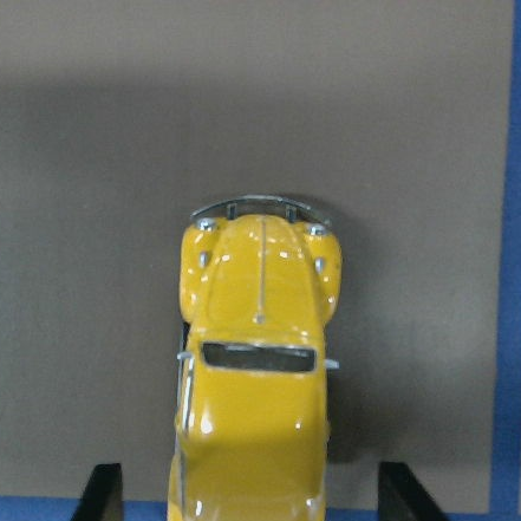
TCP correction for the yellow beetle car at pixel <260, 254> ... 0.1 cm right / 6.7 cm up
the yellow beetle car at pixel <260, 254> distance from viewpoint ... 15.1 cm
